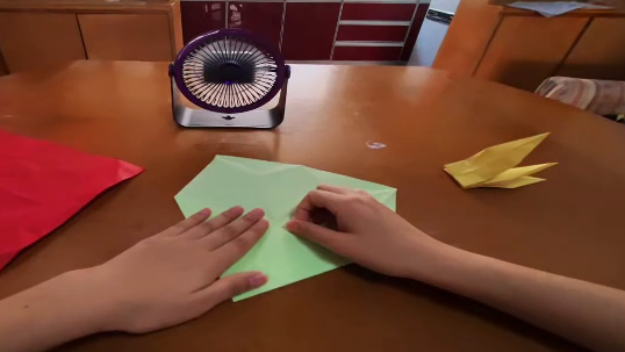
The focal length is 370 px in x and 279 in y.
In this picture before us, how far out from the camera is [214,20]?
6.293 meters

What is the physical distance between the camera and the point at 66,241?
0.953ft

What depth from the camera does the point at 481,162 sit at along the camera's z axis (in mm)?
462

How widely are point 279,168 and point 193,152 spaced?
113mm

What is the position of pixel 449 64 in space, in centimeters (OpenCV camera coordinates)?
(66.8, -75.4, 200.0)

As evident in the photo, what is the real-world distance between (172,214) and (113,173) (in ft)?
0.341

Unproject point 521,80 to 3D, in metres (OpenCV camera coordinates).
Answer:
(0.983, -0.626, 2.011)

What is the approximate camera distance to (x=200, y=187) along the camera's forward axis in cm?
38.2

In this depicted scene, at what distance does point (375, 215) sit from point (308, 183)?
0.389 ft

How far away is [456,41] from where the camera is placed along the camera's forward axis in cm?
196.5

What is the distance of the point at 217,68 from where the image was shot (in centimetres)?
47.1

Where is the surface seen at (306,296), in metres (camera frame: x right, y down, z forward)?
(-0.008, 0.115, 0.288)

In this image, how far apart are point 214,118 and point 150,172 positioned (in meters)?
0.182

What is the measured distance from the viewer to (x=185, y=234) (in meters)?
0.300

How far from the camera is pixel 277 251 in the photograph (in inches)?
12.63

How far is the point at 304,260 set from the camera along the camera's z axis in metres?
0.321
